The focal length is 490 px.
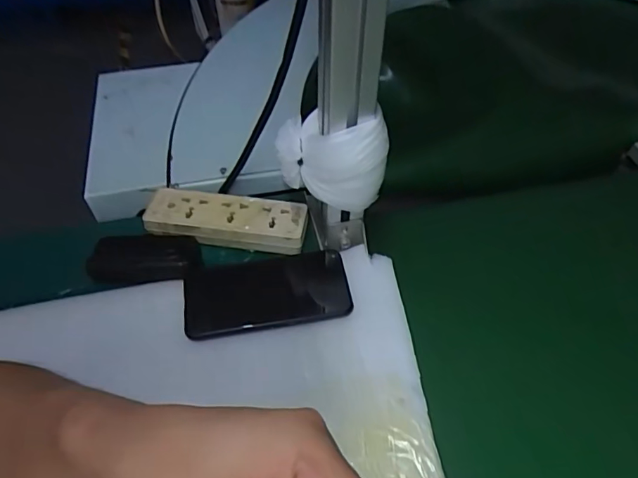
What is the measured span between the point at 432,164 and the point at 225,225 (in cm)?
28.3

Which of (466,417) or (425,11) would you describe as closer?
(466,417)

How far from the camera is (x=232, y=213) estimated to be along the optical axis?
53.0 centimetres

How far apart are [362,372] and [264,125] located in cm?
27.1

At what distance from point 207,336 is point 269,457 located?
0.277 metres

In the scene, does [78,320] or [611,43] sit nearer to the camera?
[78,320]

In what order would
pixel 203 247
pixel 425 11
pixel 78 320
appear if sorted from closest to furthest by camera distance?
pixel 78 320 < pixel 203 247 < pixel 425 11

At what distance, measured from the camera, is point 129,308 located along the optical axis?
480 mm

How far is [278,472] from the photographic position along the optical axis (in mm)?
184

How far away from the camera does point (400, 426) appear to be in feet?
1.319

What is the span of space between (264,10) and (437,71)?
0.321m

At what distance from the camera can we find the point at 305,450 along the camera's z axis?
18.8 cm

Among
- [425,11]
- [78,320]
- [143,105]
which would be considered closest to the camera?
[78,320]

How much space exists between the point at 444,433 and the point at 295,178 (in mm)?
478

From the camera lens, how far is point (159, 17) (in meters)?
2.471

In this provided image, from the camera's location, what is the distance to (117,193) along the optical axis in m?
0.546

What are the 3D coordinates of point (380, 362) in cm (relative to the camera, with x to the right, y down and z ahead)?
(5.5, 11.1, 44.0)

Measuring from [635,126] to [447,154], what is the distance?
274 millimetres

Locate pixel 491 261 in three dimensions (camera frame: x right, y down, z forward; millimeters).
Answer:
(230, 29, 654)

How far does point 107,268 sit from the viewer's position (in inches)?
19.56

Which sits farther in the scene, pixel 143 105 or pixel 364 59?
pixel 143 105

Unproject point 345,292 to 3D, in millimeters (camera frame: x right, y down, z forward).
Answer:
(31, 63, 578)

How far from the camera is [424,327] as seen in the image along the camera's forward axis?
0.717 metres
